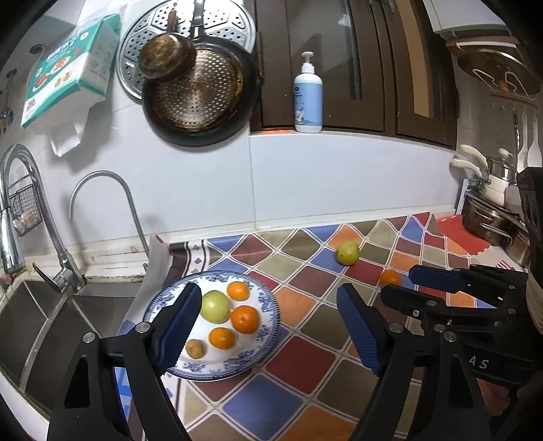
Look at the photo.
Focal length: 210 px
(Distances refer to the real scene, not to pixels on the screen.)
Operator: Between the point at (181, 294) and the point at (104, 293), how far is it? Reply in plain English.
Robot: The distance from the point at (104, 293) to the point at (181, 294) is 43.2 centimetres.
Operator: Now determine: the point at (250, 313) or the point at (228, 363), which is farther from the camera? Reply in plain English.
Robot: Comparing the point at (250, 313) with the point at (228, 363), the object at greater depth is the point at (250, 313).
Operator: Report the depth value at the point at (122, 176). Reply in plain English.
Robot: The depth of the point at (122, 176) is 35.8 centimetres.
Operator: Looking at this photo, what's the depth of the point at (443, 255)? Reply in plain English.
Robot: The distance between the lens and the point at (443, 255) is 38.0 centimetres.
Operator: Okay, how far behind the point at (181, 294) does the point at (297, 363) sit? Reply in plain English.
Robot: Measured from the camera, the point at (297, 363) sits behind the point at (181, 294) by 12.5 centimetres.
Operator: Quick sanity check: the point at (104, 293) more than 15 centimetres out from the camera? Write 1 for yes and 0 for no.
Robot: 1
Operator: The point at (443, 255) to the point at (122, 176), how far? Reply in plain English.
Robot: The direct distance between the point at (443, 255) and the point at (122, 176) works out to 76.6 centimetres.
